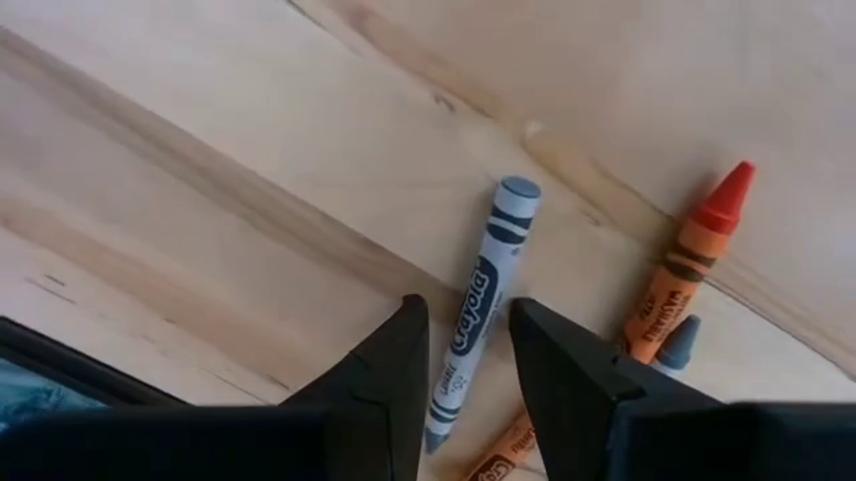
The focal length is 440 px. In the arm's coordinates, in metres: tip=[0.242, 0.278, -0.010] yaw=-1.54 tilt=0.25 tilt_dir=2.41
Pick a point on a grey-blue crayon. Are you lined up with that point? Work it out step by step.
Grey-blue crayon: at (515, 199)
Spot straight below the gripper: (479, 313)
Offset right in the picture ≈ 0.006 m
Offset up in the picture ≈ 0.034 m
Picture right, in the arm's axes = (cos(yaw), sin(yaw)) = (cos(-1.54), sin(-1.54)) = (0.031, -1.000)
Picture up, in the arm's axes = (-sin(yaw), cos(yaw)) = (1.000, 0.031)
Move = offset right × picture right + offset up × picture up = 0.006 × (0.031, -1.000) + 0.034 × (1.000, 0.031) = (0.034, -0.005) m
Goal = tip + move = (0.242, 0.278) + (0.034, -0.005) = (0.276, 0.273) m
Length of the move = √(0.034² + (-0.005)²) = 0.034 m
Lined up (within 0.02 m)? 0.034 ≥ 0.02, so no
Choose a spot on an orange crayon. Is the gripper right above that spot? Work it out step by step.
Orange crayon: at (709, 227)
Spot straight below the gripper: (479, 313)
Offset right in the picture ≈ 0.044 m
Offset up in the picture ≈ 0.031 m
Picture right, in the arm's axes = (cos(yaw), sin(yaw)) = (cos(-1.54), sin(-1.54)) = (0.031, -1.000)
Picture up, in the arm's axes = (-sin(yaw), cos(yaw)) = (1.000, 0.031)
Move = offset right × picture right + offset up × picture up = 0.044 × (0.031, -1.000) + 0.031 × (1.000, 0.031) = (0.032, -0.043) m
Goal = tip + move = (0.242, 0.278) + (0.032, -0.043) = (0.274, 0.235) m
Length of the move = √(0.032² + (-0.043)²) = 0.054 m
Lined up (within 0.02 m)? 0.054 ≥ 0.02, so no
